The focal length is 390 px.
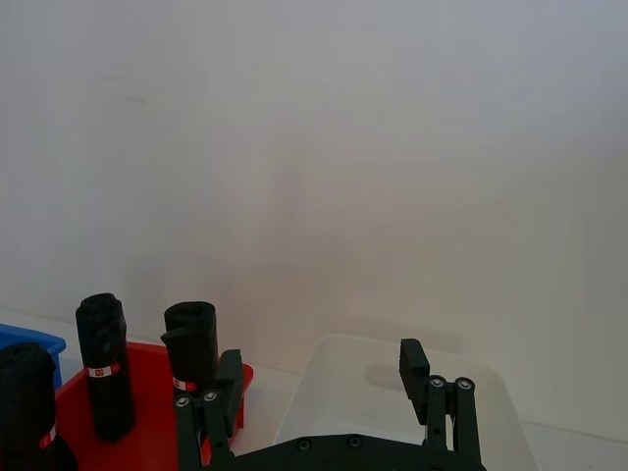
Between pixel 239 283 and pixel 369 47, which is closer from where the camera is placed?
pixel 369 47

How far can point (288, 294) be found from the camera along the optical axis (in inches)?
20.22

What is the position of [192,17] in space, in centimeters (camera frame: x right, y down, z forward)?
(-13.5, -24.7, 43.2)

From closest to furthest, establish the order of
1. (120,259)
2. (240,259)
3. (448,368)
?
1. (448,368)
2. (240,259)
3. (120,259)

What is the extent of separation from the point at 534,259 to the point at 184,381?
391mm

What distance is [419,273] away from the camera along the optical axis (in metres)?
0.463

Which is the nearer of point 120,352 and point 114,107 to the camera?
point 120,352

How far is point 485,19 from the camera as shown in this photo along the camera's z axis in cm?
37.1

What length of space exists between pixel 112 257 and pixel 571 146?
1.942 feet

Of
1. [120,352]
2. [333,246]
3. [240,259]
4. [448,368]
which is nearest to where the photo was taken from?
[120,352]

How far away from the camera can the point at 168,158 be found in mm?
492

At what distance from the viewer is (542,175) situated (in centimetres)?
40.0

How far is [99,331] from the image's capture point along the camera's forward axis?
0.366 metres

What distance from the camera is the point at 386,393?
440 millimetres

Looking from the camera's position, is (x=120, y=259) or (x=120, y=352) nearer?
(x=120, y=352)

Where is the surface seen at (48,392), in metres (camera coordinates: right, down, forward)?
(-0.202, 0.119, 0.293)

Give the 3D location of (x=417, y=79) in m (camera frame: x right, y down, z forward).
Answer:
(0.110, -0.163, 0.401)

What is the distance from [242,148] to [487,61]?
0.280 m

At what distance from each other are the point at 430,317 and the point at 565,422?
21.7 cm

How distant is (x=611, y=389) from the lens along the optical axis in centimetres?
45.3

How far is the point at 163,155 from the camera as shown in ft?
1.616

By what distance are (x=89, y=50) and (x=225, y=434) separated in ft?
1.687

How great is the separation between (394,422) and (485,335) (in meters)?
0.151
